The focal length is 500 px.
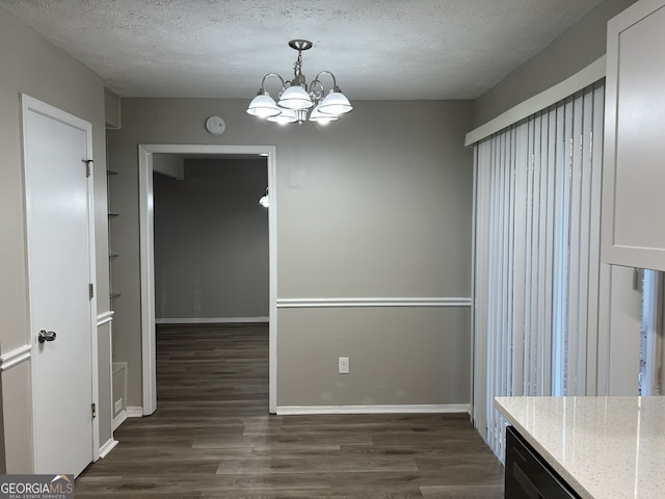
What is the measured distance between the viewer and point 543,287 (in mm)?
2582

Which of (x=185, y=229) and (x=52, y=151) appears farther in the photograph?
(x=185, y=229)

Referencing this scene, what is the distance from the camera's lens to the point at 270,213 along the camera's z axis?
3.85 m

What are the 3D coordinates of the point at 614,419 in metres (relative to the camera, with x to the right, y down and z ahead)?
(0.87, 0.53, 1.54)

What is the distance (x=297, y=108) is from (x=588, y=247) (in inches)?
57.6

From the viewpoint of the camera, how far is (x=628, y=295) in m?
1.94

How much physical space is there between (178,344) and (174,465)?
3305mm

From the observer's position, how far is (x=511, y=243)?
3.01 m

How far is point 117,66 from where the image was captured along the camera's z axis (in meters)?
3.02

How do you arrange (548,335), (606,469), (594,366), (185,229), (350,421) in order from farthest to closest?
(185,229) > (350,421) > (548,335) > (594,366) > (606,469)

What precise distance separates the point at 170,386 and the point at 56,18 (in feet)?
10.8

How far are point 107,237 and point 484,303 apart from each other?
2636 mm

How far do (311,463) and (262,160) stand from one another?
5.28 metres

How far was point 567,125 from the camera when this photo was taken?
2365 mm

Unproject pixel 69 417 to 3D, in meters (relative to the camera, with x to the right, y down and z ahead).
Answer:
(-1.47, 0.93, 2.76)

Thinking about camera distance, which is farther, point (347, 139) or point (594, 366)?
point (347, 139)

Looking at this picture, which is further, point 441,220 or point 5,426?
point 441,220

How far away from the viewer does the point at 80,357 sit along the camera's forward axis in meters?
2.90

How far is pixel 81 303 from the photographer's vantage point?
291 cm

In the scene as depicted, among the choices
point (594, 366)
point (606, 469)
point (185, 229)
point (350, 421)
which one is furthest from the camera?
point (185, 229)

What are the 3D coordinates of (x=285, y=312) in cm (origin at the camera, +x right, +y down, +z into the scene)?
(-37, 49, 389)

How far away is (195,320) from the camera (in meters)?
7.52

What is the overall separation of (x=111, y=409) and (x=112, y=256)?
3.73 feet
